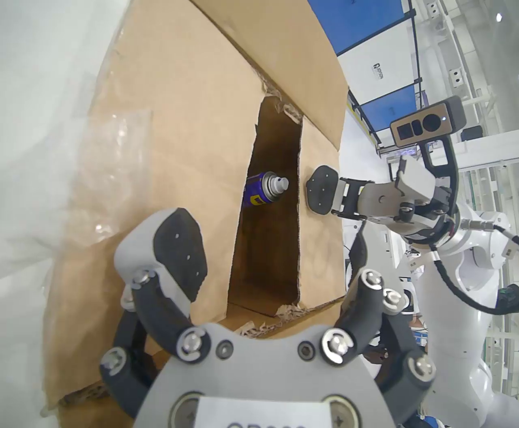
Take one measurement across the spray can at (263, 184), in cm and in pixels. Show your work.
True size ≈ 4.2 cm
Opposite edges: (261, 173), (267, 203)
Apparent size = √((267 - 261)² + (203 - 173)²) = 31 px
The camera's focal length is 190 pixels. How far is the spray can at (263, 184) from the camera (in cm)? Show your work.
Distance = focal length × true size / apparent size = 190 × 4.2 / 31 = 25.7 cm
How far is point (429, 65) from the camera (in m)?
5.574
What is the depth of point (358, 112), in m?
3.741
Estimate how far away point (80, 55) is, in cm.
19.6
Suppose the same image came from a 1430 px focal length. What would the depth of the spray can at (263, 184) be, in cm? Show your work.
Distance = focal length × true size / apparent size = 1430 × 4.2 / 31 = 193.7 cm
